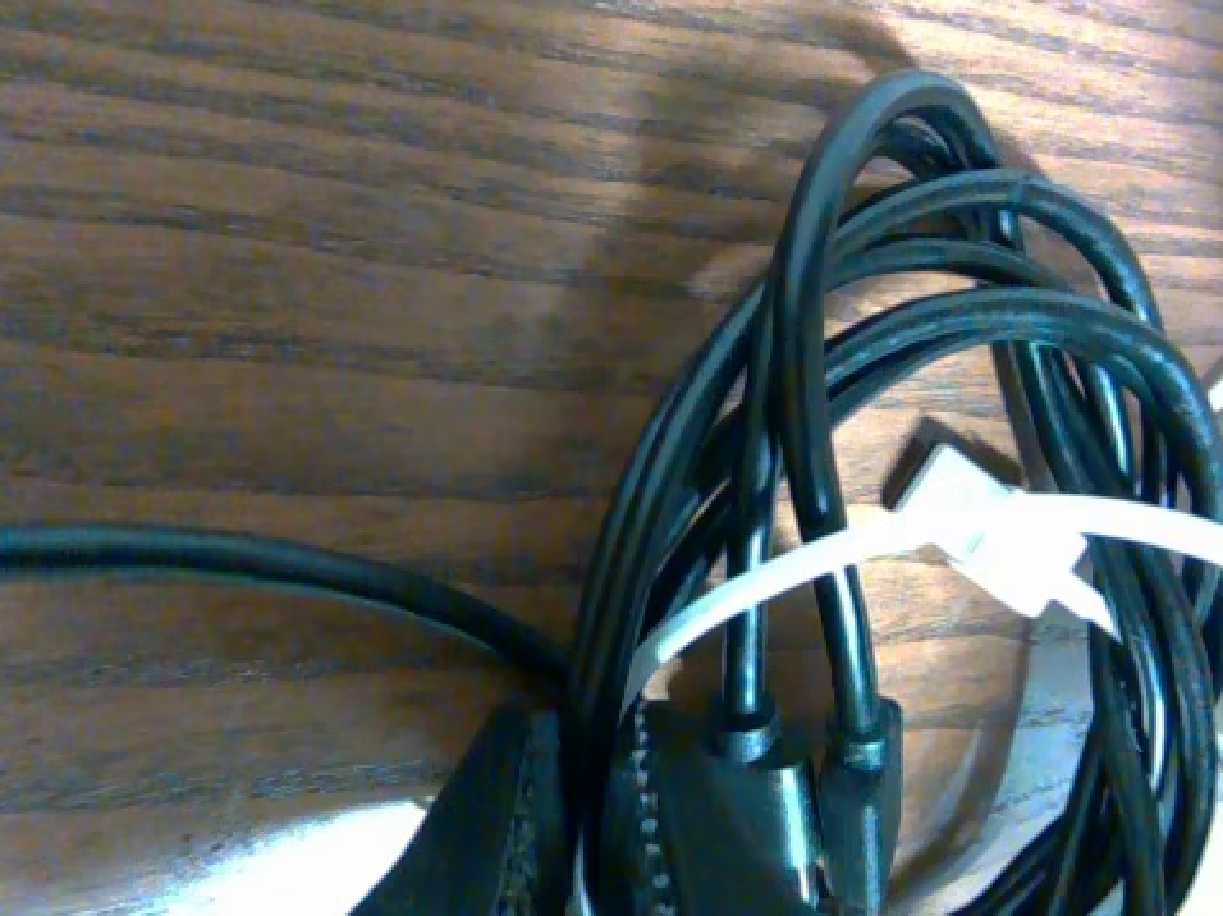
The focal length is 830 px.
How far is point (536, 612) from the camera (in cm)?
9.6
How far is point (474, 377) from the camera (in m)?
0.088
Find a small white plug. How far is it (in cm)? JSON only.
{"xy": [1014, 556], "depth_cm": 11.0}
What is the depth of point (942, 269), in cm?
10.3
